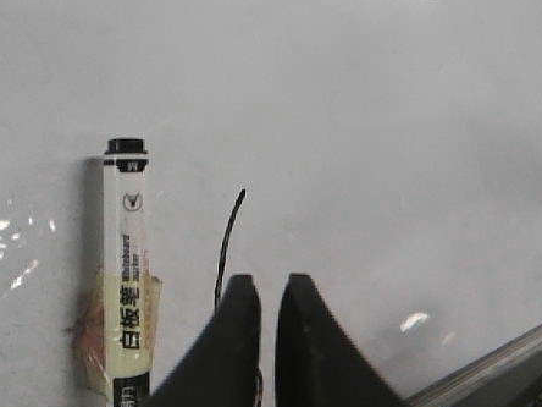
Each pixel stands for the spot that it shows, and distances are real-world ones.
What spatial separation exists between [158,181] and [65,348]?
0.070 metres

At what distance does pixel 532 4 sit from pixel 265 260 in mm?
308

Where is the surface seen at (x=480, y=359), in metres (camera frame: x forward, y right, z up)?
(0.432, 0.145, -0.107)

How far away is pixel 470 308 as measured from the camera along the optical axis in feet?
1.381

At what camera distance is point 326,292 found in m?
0.320

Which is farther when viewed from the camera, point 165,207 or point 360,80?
point 360,80

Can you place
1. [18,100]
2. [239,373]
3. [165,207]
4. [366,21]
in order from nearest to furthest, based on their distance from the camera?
[239,373], [18,100], [165,207], [366,21]

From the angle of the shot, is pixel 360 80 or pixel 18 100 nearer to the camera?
pixel 18 100

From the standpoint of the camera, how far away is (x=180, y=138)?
9.75 inches

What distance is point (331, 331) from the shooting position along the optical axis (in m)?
0.092

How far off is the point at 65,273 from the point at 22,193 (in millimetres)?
34

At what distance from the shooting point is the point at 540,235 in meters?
0.484

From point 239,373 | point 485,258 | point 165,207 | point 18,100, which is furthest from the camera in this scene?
point 485,258

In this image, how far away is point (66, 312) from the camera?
226 millimetres

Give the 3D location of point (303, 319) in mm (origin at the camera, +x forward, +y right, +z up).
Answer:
(95, 5, -18)

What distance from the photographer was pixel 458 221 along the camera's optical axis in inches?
15.75

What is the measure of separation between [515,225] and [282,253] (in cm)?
23.8

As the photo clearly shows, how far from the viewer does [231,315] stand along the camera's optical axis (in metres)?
0.096

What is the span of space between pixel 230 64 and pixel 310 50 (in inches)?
2.02

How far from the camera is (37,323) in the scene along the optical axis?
0.219 m

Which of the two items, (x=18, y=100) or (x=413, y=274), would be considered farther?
(x=413, y=274)

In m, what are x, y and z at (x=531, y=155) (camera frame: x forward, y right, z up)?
(0.464, 0.200, 0.037)

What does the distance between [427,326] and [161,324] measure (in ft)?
0.644
